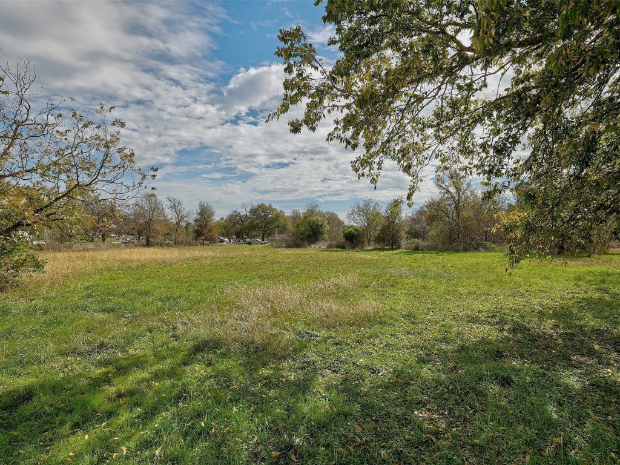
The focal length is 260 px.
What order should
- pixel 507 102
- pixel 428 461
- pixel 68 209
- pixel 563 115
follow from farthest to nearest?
pixel 68 209
pixel 563 115
pixel 507 102
pixel 428 461

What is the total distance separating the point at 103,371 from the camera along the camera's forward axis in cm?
436

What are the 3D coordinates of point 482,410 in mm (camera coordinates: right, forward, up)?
(2254, 3494, -2315)

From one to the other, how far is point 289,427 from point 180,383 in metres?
1.95

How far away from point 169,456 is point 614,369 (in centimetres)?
665

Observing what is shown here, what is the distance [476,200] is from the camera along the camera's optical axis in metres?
28.5

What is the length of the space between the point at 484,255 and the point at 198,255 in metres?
24.5

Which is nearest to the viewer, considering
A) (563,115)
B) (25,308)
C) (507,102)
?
(507,102)

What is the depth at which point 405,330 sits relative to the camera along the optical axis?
614cm

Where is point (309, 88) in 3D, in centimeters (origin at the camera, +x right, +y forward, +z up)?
(0, 480, 262)

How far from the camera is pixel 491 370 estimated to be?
14.4 ft

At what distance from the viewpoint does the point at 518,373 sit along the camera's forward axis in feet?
14.2

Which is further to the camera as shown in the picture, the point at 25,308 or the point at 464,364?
the point at 25,308

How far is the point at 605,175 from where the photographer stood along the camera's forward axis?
466cm

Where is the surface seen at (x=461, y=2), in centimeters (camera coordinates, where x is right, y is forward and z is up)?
(230, 407, 351)

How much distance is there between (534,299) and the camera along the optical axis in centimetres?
864

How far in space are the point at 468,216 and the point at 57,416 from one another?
105 feet

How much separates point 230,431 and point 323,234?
124 ft

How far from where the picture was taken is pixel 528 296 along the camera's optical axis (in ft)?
29.3

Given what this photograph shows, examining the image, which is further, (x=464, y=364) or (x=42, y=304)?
(x=42, y=304)

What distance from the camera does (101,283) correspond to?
1120 cm

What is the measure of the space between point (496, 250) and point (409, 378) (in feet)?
87.8

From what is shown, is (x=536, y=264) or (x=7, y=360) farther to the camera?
(x=536, y=264)
